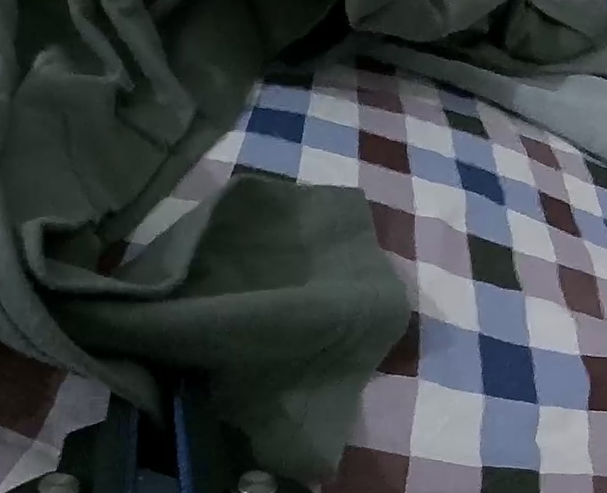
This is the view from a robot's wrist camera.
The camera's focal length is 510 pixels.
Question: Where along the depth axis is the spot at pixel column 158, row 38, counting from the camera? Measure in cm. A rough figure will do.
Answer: about 20 centimetres

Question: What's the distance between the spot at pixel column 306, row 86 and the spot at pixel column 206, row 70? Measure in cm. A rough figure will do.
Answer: about 6 centimetres

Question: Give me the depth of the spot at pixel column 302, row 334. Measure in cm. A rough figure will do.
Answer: about 12 centimetres

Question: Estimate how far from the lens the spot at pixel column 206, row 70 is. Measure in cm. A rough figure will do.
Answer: about 22 centimetres

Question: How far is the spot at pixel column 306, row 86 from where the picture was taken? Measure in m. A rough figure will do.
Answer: about 0.26 metres

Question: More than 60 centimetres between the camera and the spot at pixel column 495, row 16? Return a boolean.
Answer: false

